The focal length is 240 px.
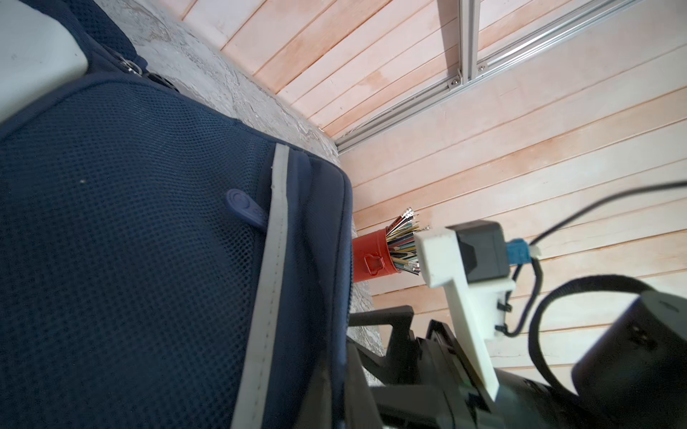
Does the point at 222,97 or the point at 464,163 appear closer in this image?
the point at 222,97

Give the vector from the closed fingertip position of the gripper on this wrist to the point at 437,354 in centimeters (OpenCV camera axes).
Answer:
(6.4, 2.7, 5.6)

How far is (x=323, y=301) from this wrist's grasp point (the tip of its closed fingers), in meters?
0.021

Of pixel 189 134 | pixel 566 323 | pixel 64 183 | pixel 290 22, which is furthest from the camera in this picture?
pixel 566 323

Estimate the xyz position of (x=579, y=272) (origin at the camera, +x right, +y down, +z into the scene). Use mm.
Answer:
(519, 103, 512)

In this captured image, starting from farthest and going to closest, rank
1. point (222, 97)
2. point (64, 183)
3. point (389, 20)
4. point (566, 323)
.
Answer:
point (566, 323)
point (389, 20)
point (222, 97)
point (64, 183)

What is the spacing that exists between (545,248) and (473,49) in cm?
43.6

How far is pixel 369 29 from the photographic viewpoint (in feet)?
1.467

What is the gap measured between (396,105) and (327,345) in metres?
0.702

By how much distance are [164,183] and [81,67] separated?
0.237ft

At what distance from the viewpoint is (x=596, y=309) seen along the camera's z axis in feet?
1.630

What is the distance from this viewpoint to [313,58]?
1.556 feet

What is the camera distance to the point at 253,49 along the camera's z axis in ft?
1.396

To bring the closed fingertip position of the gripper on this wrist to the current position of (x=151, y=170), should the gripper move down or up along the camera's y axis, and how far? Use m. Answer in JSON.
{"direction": "up", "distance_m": 0.073}

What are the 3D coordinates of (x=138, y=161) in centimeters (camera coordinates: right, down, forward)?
(-9.1, -2.6, 11.0)

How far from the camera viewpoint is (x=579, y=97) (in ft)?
1.726

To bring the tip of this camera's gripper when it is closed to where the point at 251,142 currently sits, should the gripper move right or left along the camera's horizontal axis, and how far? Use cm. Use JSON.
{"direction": "left", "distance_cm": 5.8}

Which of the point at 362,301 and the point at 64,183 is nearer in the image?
the point at 64,183

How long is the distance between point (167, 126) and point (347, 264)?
0.404 ft

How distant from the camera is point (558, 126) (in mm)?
541

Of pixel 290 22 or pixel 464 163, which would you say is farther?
pixel 464 163

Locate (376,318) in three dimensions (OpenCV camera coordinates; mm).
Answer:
(35, 80, 212)

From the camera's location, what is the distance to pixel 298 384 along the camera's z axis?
0.095 m

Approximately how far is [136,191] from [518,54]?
768mm

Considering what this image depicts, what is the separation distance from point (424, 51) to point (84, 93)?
23.47 inches

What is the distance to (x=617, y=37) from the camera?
50.2 cm

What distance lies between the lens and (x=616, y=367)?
11.8 cm
